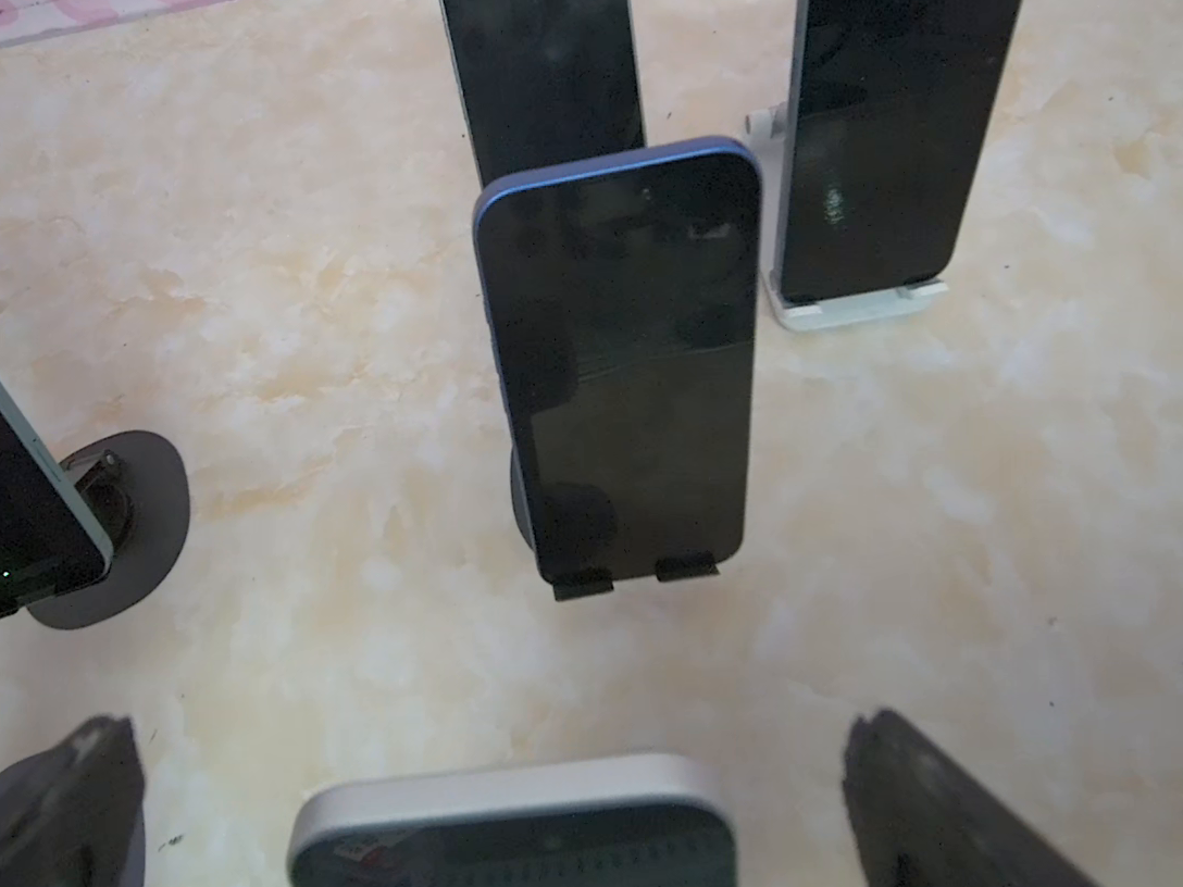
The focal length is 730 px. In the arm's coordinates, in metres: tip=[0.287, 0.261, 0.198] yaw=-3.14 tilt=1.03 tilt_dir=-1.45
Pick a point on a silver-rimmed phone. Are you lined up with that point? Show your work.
Silver-rimmed phone: at (511, 884)
Spot straight below the gripper: (513, 770)
Gap right in the picture ≈ -0.002 m
Gap up in the picture ≈ -0.014 m
Picture right, in the arm's axes = (cos(yaw), sin(yaw)) = (cos(-3.14), sin(-3.14)) = (-1.000, -0.002)
Picture up, in the arm's axes = (-sin(yaw), cos(yaw)) = (0.002, -1.000)
Move = gap right × picture right + gap up × picture up = -0.002 × (-1.000, -0.002) + (-0.014) × (0.002, -1.000) = (0.002, 0.014) m
Target = tip + move = (0.287, 0.261) + (0.002, 0.014) = (0.289, 0.275) m
Distance to move = √(0.002² + 0.014²) = 0.014 m
Lined up (within 0.02 m)? 0.014 < 0.02, so yes
